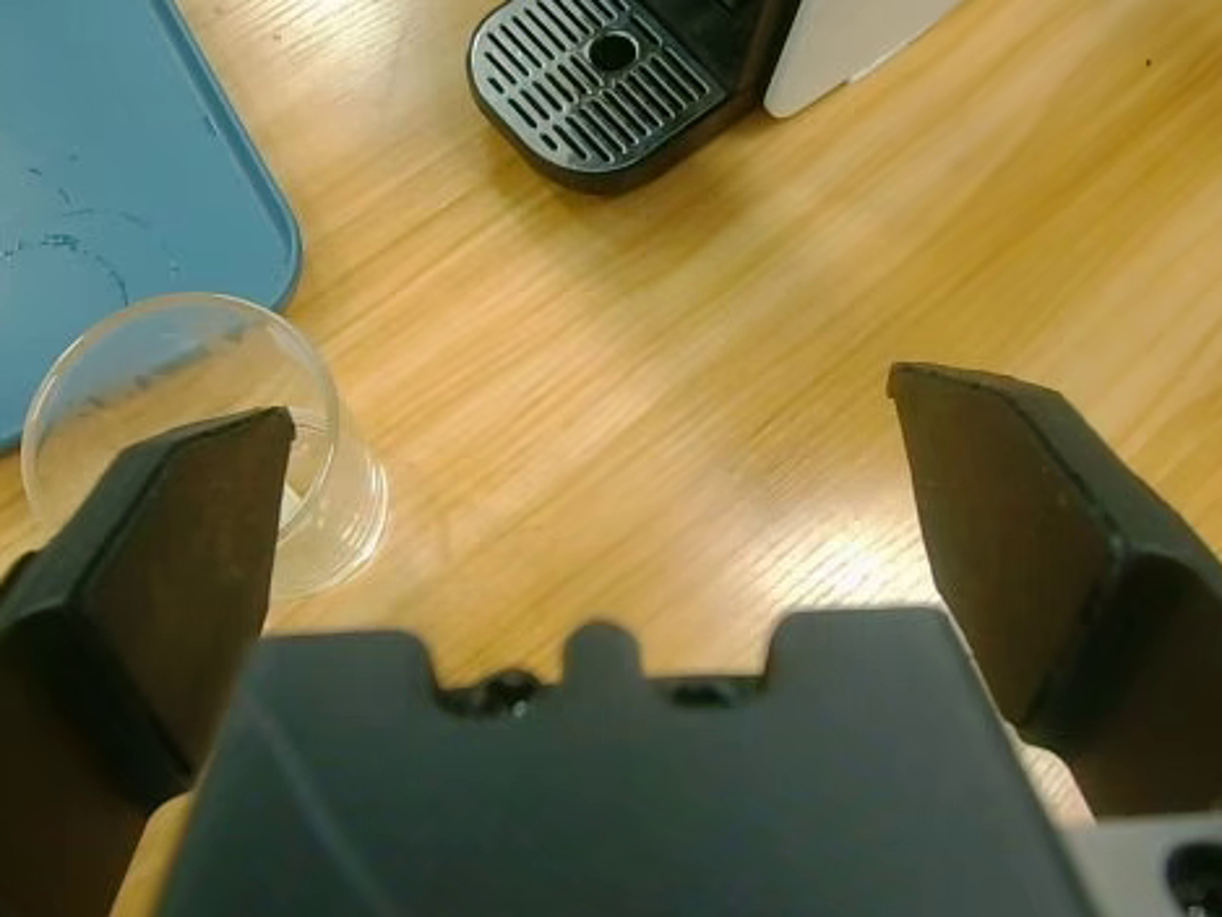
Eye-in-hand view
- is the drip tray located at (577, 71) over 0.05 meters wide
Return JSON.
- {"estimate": true}
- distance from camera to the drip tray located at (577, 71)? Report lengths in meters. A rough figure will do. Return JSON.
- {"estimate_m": 0.29}
